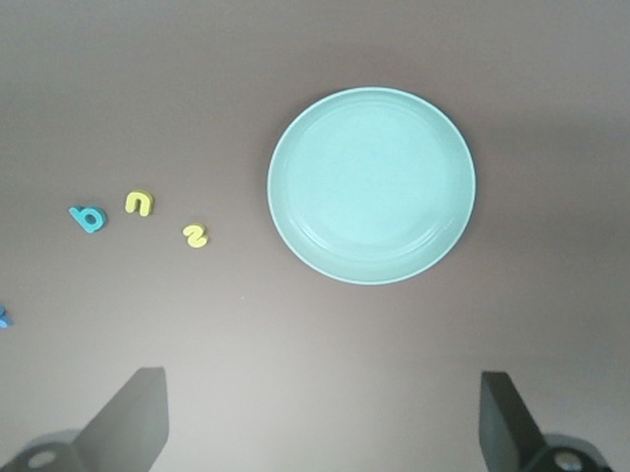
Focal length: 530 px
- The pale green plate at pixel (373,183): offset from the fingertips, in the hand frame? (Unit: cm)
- right by 2.4 centimeters, up by 2.3 centimeters and forward by 37.0 centimeters
